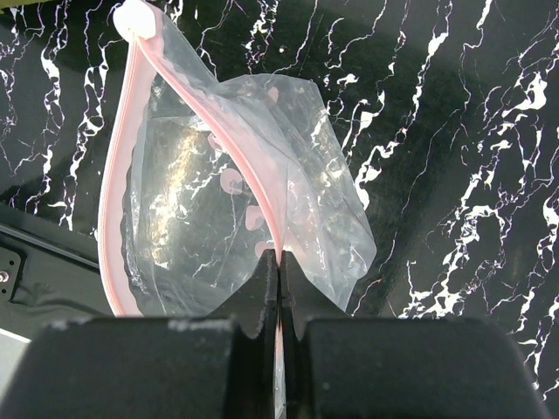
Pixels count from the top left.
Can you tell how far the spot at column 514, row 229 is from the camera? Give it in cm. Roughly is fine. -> The camera is 40 centimeters from the spot at column 514, row 229.
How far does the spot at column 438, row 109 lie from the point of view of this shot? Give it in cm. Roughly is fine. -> Maybe 38 centimeters.
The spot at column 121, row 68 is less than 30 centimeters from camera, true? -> Nope.
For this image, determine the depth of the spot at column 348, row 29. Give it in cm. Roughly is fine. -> 37 centimeters or so.
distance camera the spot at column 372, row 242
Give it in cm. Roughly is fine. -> The camera is 41 centimeters from the spot at column 372, row 242.
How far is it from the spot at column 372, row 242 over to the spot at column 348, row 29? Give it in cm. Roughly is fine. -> It comes to 24 centimeters.
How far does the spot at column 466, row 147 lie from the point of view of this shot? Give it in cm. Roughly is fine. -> About 39 centimeters from the camera.
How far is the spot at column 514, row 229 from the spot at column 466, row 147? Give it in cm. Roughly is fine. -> About 11 centimeters.
